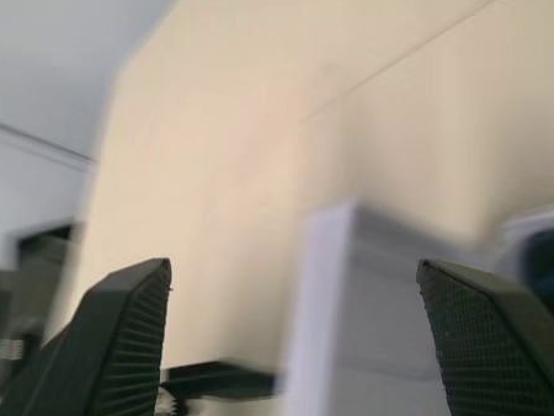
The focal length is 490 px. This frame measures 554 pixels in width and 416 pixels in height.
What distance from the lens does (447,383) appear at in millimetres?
90

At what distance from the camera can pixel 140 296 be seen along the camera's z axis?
0.251 ft

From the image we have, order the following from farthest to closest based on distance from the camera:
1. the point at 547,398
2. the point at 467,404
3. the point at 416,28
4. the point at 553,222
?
1. the point at 416,28
2. the point at 553,222
3. the point at 467,404
4. the point at 547,398

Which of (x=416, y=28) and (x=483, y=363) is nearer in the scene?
(x=483, y=363)

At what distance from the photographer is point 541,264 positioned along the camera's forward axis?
183mm

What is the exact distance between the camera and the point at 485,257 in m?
0.207

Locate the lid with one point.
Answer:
(358, 355)

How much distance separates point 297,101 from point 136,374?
1.027 ft

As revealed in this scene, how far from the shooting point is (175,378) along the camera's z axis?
21.2cm

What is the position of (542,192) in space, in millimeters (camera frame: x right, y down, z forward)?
(106, -6, 200)

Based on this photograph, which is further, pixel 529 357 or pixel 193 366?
pixel 193 366

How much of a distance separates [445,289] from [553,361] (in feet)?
0.094

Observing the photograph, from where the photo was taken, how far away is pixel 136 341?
72mm

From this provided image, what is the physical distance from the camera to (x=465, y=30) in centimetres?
25.4

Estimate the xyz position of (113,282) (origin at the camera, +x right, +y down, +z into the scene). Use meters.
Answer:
(-0.027, 0.012, 0.080)

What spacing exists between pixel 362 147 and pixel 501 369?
23.1 cm

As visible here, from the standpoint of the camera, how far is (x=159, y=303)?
0.087 metres
